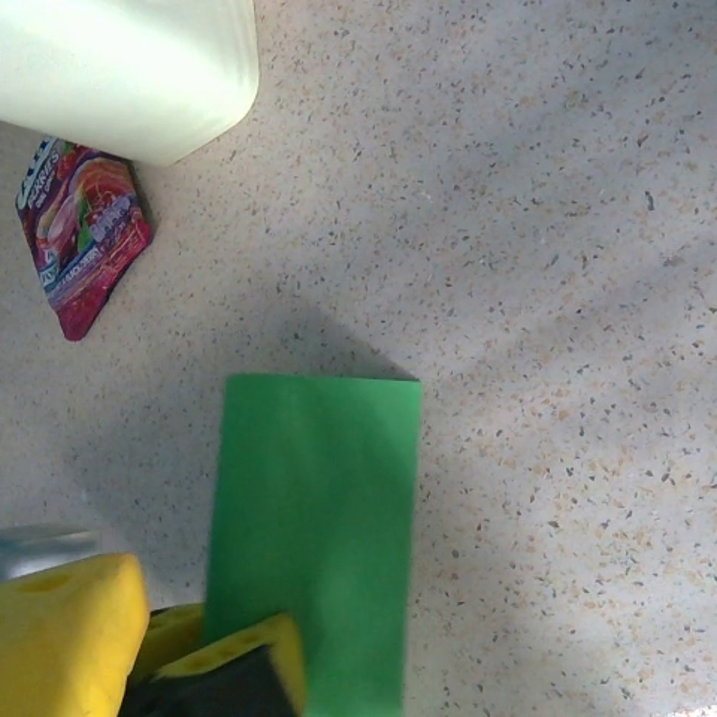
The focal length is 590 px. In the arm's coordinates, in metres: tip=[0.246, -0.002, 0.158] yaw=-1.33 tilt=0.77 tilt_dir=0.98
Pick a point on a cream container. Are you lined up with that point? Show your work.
Cream container: at (93, 67)
Spot straight below the gripper: (651, 483)
Gap right in the picture ≈ -0.239 m
Gap up in the picture ≈ 0.201 m
Picture right, in the arm's axes = (cos(yaw), sin(yaw)) = (cos(-1.33), sin(-1.33)) = (0.238, -0.971)
Picture up, in the arm's axes = (-sin(yaw), cos(yaw)) = (0.971, 0.238)
Move = gap right · picture right + gap up · picture up = -0.239 · (0.238, -0.971) + 0.201 · (0.971, 0.238) = (0.138, 0.280) m
Goal = tip + move = (0.246, -0.002) + (0.138, 0.280) = (0.384, 0.278) m
Distance to move = √(0.138² + 0.280²) = 0.312 m
Lined up (within 0.02 m)? 0.312 ≥ 0.02, so no
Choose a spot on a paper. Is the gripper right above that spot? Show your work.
Paper: at (317, 523)
Spot straight below the gripper: (651, 483)
Gap right in the picture ≈ -0.122 m
Gap up in the picture ≈ -0.018 m
Picture right, in the arm's axes = (cos(yaw), sin(yaw)) = (cos(-1.33), sin(-1.33)) = (0.238, -0.971)
Picture up, in the arm's axes = (-sin(yaw), cos(yaw)) = (0.971, 0.238)
Move = gap right · picture right + gap up · picture up = -0.122 · (0.238, -0.971) + (-0.018) · (0.971, 0.238) = (-0.047, 0.114) m
Goal = tip + move = (0.246, -0.002) + (-0.047, 0.114) = (0.199, 0.112) m
Distance to move = √((-0.047)² + 0.114²) = 0.123 m
Lined up (within 0.02 m)? 0.123 ≥ 0.02, so no
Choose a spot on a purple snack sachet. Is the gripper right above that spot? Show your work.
Purple snack sachet: at (85, 232)
Spot straight below the gripper: (651, 483)
Gap right in the picture ≈ -0.358 m
Gap up in the picture ≈ 0.153 m
Picture right, in the arm's axes = (cos(yaw), sin(yaw)) = (cos(-1.33), sin(-1.33)) = (0.238, -0.971)
Picture up, in the arm's axes = (-sin(yaw), cos(yaw)) = (0.971, 0.238)
Move = gap right · picture right + gap up · picture up = -0.358 · (0.238, -0.971) + 0.153 · (0.971, 0.238) = (0.063, 0.384) m
Goal = tip + move = (0.246, -0.002) + (0.063, 0.384) = (0.309, 0.382) m
Distance to move = √(0.063² + 0.384²) = 0.389 m
Lined up (within 0.02 m)? 0.389 ≥ 0.02, so no
